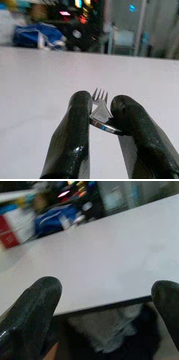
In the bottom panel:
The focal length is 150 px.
Operator: Report the depth value at the surface at (35, 297). (Unit: inches) Number only.
Robot: 2.8
Operator: distance from the red box at (9, 229) to the surface at (130, 283) in inches? Number only.
Robot: 36.5
Operator: Tell me which of the red box at (9, 229) and the surface at (130, 283) is more distant from the lens.
Robot: red box at (9, 229)
Operator: Find the distance between the surface at (122, 258) and the camera. (Unit: inches) Number only.
Robot: 14.9
Operator: What is the depth value of the surface at (38, 324) in inches? Number only.
Robot: 2.8
Operator: What's the range from the camera to the surface at (61, 216) in inches? Number only.
Robot: 36.6
